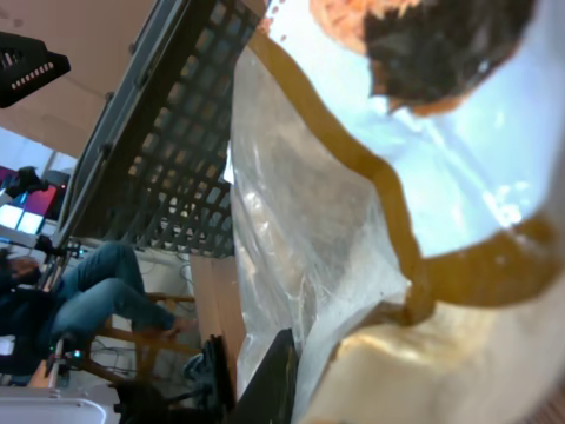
How far away does the surface at (544,159) sit from the point where this was shot (centimeters)? Just the number.
31.5
Which is more close to camera, the surface at (137,18) or the surface at (121,220)?
surface at (121,220)
I wonder if the surface at (95,99) is further away from the camera than the surface at (543,151). Yes or no?
Yes
Quick one: depth of the surface at (539,75) (centimeters)? Just the number.
33.5
Looking at this photo, what's the depth of the surface at (522,161) (centimeters)? Just the number.
32.3
